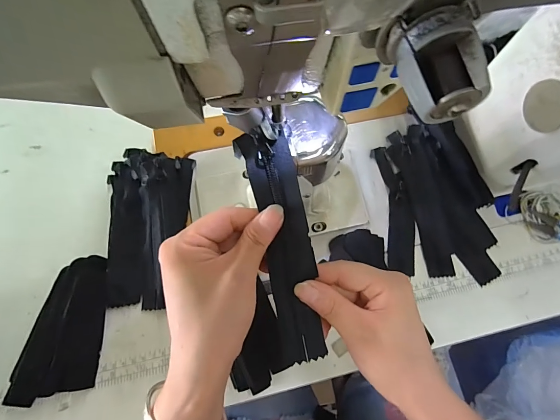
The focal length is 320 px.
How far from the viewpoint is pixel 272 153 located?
0.713 ft

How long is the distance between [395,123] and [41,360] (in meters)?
0.488

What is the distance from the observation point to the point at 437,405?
8.09 inches

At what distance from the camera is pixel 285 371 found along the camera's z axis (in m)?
0.336

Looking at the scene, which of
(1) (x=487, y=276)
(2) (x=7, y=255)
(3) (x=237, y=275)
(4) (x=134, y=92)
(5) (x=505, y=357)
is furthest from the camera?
(5) (x=505, y=357)

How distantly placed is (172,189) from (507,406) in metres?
0.557

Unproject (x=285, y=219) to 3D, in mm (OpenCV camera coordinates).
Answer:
(5, 7, 228)

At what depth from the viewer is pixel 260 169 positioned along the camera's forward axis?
0.727 feet

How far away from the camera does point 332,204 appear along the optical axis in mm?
384

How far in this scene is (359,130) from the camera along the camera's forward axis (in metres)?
0.416

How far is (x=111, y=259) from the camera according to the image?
1.253 ft

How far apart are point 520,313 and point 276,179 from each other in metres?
0.329

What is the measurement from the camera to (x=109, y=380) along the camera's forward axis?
1.130 ft

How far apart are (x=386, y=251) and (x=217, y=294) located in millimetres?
237

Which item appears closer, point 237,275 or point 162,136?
point 237,275

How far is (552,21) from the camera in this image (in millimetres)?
253

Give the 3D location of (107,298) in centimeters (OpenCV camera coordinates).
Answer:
(-18.9, 9.8, 36.9)

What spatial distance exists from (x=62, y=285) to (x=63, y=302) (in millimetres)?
20

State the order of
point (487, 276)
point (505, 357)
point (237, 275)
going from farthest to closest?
point (505, 357) → point (487, 276) → point (237, 275)

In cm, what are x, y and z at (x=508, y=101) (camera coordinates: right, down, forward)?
(24.1, -11.4, 31.2)

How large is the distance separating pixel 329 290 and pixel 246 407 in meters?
0.333

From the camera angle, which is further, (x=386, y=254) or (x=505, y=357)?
(x=505, y=357)

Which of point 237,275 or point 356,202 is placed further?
point 356,202
